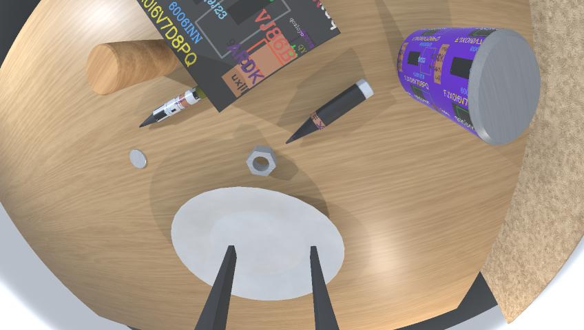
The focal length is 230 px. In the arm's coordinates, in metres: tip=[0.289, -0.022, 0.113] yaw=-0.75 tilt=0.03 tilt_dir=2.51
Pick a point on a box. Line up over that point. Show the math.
Box: pixel (238, 39)
Where the gripper would land: (283, 153)
Error right in the image: about -0.028 m
Error up in the image: about 0.109 m
Image right, in the arm's axes = (cos(yaw), sin(yaw)) = (cos(-0.75), sin(-0.75)) = (0.732, -0.682)
Image up, in the arm's axes = (-sin(yaw), cos(yaw)) = (0.682, 0.732)
Move = error right * image right + error up * image up = -0.028 * (0.732, -0.682) + 0.109 * (0.682, 0.732) = (0.054, 0.099) m
Target = tip + move = (0.289, -0.022) + (0.054, 0.099) = (0.343, 0.077) m
Length of the move = sqrt(0.054^2 + 0.099^2) = 0.113 m
Already lined up (within 0.02 m)? 0.113 >= 0.02, so no
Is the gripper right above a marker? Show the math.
Marker: pixel (335, 108)
Where the gripper would land: (283, 153)
Error right in the image: about 0.046 m
Error up in the image: about 0.051 m
Image right, in the arm's axes = (cos(yaw), sin(yaw)) = (cos(-0.75), sin(-0.75)) = (0.732, -0.682)
Image up, in the arm's axes = (-sin(yaw), cos(yaw)) = (0.682, 0.732)
Move = error right * image right + error up * image up = 0.046 * (0.732, -0.682) + 0.051 * (0.682, 0.732) = (0.068, 0.006) m
Target = tip + move = (0.289, -0.022) + (0.068, 0.006) = (0.357, -0.016) m
Length of the move = sqrt(0.068^2 + 0.006^2) = 0.068 m
Lined up (within 0.02 m)? 0.068 >= 0.02, so no
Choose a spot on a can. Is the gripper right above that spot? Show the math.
Can: pixel (473, 78)
Where the gripper would land: (283, 153)
Error right in the image: about 0.105 m
Error up in the image: about 0.097 m
Image right, in the arm's axes = (cos(yaw), sin(yaw)) = (cos(-0.75), sin(-0.75)) = (0.732, -0.682)
Image up, in the arm's axes = (-sin(yaw), cos(yaw)) = (0.682, 0.732)
Move = error right * image right + error up * image up = 0.105 * (0.732, -0.682) + 0.097 * (0.682, 0.732) = (0.143, -0.001) m
Target = tip + move = (0.289, -0.022) + (0.143, -0.001) = (0.432, -0.023) m
Length of the move = sqrt(0.143^2 + (-0.001)^2) = 0.143 m
Lined up (within 0.02 m)? 0.143 >= 0.02, so no
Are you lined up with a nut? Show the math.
Nut: pixel (259, 167)
Where the gripper would land: (283, 153)
Error right in the image: about -0.024 m
Error up in the image: about -0.013 m
Image right, in the arm's axes = (cos(yaw), sin(yaw)) = (cos(-0.75), sin(-0.75)) = (0.732, -0.682)
Image up, in the arm's axes = (-sin(yaw), cos(yaw)) = (0.682, 0.732)
Move = error right * image right + error up * image up = -0.024 * (0.732, -0.682) + (-0.013) * (0.682, 0.732) = (-0.026, 0.007) m
Target = tip + move = (0.289, -0.022) + (-0.026, 0.007) = (0.263, -0.015) m
Length of the move = sqrt((-0.026)^2 + 0.007^2) = 0.027 m
Lined up (within 0.02 m)? 0.027 >= 0.02, so no
